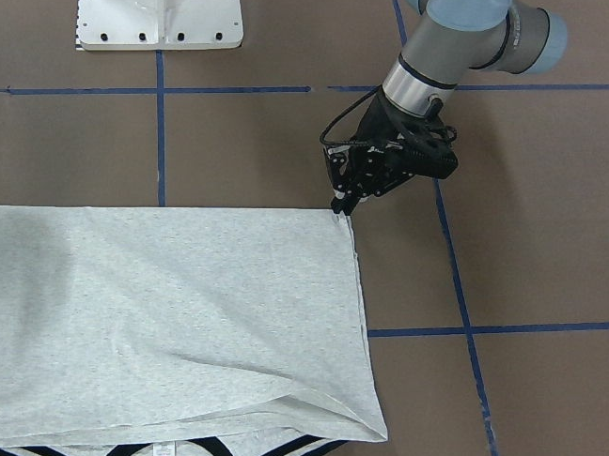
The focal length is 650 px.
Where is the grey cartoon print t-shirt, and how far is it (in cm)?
(132, 349), 80.9 cm
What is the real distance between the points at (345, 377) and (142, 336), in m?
0.259
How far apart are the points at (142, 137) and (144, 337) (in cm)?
31.0
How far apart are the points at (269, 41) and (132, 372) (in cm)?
58.4
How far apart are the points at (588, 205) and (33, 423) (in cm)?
83.3
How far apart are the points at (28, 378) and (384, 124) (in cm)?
53.0
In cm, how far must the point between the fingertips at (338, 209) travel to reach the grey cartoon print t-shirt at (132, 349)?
34.5
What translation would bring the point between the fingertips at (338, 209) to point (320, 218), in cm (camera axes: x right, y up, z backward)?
-2.6, -1.2, 0.6
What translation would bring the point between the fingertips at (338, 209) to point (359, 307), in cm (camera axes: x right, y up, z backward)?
1.4, -13.1, 6.4
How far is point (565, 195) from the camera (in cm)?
96.0
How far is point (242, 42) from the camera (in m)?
1.035
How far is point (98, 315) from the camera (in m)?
0.840
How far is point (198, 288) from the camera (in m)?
0.844
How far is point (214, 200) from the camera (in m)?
0.922
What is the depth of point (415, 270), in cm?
88.9
